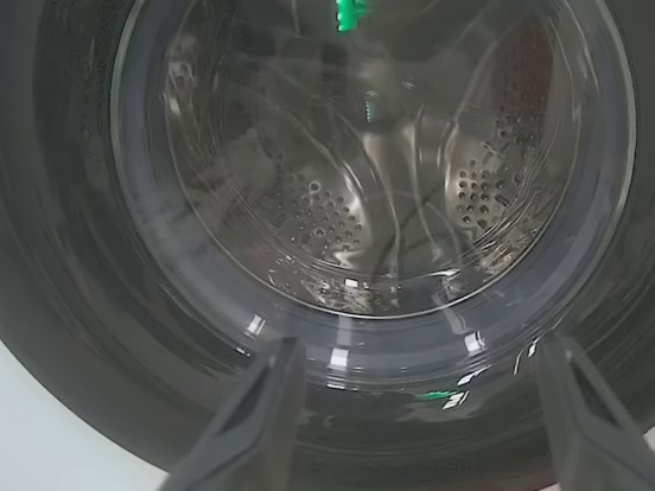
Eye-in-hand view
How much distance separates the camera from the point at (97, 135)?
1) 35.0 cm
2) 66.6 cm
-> 1
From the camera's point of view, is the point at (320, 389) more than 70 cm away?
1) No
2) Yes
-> 1
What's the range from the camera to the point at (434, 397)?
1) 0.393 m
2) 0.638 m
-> 1
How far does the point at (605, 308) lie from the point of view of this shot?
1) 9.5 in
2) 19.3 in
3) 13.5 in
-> 3
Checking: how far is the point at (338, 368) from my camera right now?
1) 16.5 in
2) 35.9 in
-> 1
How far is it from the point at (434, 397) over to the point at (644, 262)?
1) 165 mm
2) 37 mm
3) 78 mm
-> 1
